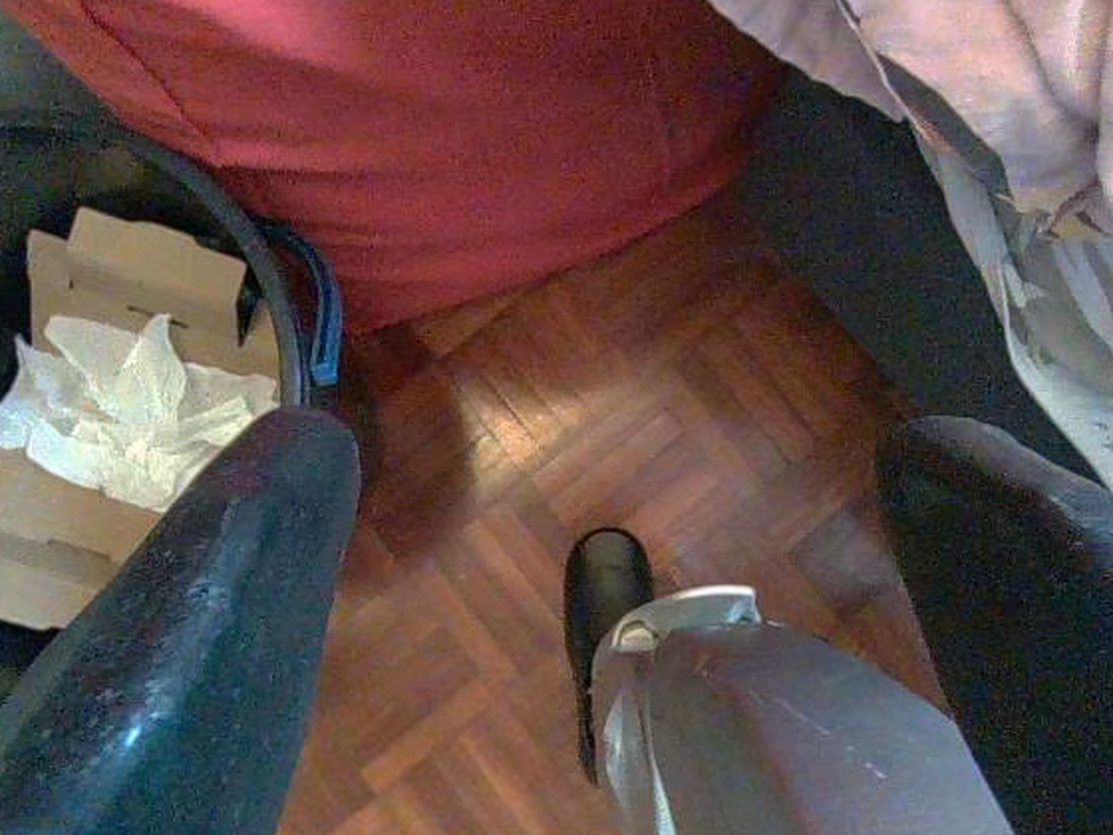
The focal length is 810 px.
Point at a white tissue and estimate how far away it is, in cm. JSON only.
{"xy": [124, 418], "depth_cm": 51.0}
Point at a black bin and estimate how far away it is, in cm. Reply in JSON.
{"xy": [4, 173], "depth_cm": 44.1}
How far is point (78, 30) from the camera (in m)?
0.312
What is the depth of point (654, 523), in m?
0.640
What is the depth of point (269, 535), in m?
0.072
